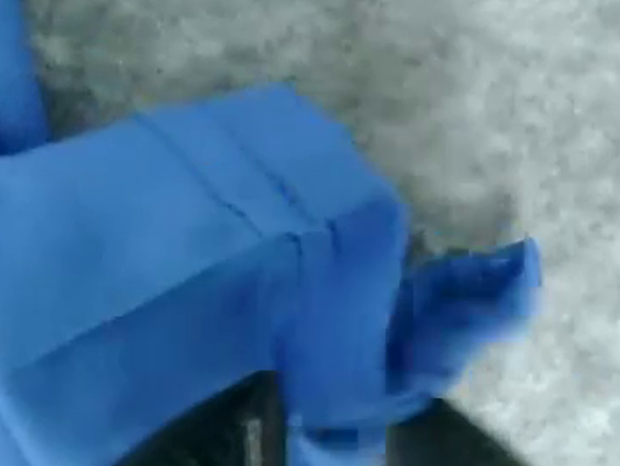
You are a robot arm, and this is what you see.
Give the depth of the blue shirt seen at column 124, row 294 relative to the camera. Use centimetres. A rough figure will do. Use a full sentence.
From where the picture was taken, the blue shirt seen at column 124, row 294 is about 11cm away.
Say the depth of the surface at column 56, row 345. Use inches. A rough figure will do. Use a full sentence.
The camera sees the surface at column 56, row 345 at a depth of 4in.
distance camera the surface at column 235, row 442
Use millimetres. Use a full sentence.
The surface at column 235, row 442 has a depth from the camera of 112mm.
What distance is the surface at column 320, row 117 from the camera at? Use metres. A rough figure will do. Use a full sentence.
The camera is separated from the surface at column 320, row 117 by 0.12m.
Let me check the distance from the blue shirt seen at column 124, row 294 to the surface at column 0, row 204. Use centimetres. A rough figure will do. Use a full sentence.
distance from the blue shirt seen at column 124, row 294 to the surface at column 0, row 204 is roughly 2cm
